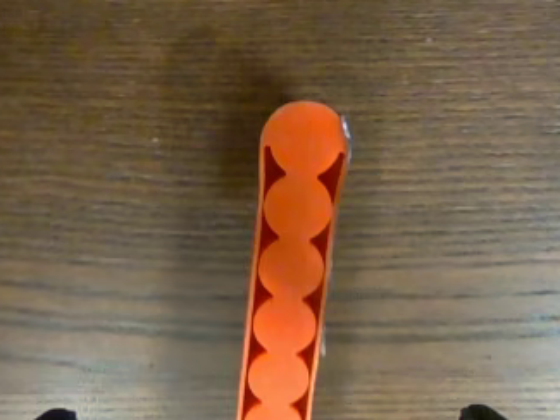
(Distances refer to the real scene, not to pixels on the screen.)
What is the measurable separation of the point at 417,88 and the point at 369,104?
11mm

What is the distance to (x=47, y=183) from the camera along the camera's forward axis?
0.128 meters

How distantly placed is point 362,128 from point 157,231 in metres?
0.052

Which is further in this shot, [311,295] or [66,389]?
[66,389]

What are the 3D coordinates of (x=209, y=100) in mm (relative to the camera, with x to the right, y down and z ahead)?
(-15, -23, 122)

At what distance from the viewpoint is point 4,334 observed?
13.8 centimetres

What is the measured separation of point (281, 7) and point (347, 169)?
37mm

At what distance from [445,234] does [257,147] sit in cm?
4.7

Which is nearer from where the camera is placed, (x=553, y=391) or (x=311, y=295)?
(x=311, y=295)

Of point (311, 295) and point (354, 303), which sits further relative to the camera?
point (354, 303)

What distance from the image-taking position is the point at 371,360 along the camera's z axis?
13.8 cm

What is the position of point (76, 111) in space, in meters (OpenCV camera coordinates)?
(-0.045, -0.022, 0.123)

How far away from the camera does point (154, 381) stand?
0.141m

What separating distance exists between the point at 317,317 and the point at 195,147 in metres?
0.046

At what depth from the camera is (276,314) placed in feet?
0.354

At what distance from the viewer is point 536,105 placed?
0.395 feet

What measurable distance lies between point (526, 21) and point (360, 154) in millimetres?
42

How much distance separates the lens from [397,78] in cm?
12.0

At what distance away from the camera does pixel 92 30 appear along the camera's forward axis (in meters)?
0.119

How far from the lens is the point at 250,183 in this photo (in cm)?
12.6

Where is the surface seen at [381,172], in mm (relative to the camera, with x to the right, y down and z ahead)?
(22, -8, 125)
